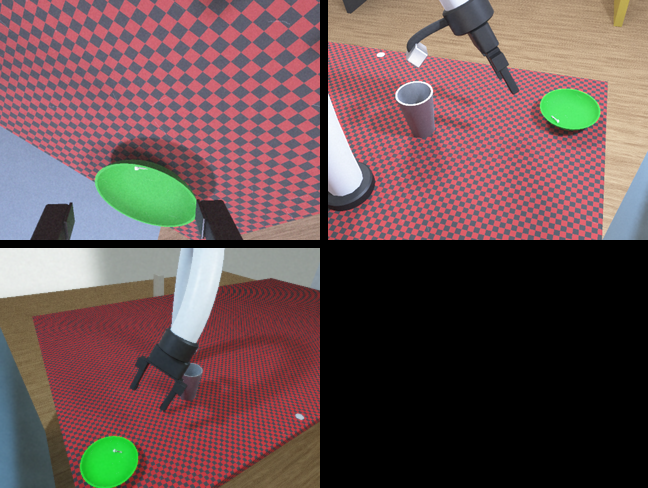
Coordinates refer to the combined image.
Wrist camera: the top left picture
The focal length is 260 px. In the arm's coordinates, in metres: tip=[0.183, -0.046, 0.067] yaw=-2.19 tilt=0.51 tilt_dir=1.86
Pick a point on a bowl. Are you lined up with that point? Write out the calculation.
Bowl: pixel (146, 193)
Where the gripper would land: (173, 98)
Gap right in the picture ≈ -0.017 m
Gap up in the picture ≈ -0.151 m
Picture right, in the arm's axes = (cos(yaw), sin(yaw)) = (cos(-2.19), sin(-2.19)) = (-0.580, -0.814)
Picture up, in the arm's axes = (-sin(yaw), cos(yaw)) = (0.814, -0.580)
Move = gap right × picture right + gap up × picture up = -0.017 × (-0.580, -0.814) + (-0.151) × (0.814, -0.580) = (-0.113, 0.101) m
Target = tip + move = (0.183, -0.046) + (-0.113, 0.101) = (0.070, 0.055) m
Length of the move = √((-0.113)² + 0.101²) = 0.152 m
Lined up (within 0.02 m)? 0.152 ≥ 0.02, so no
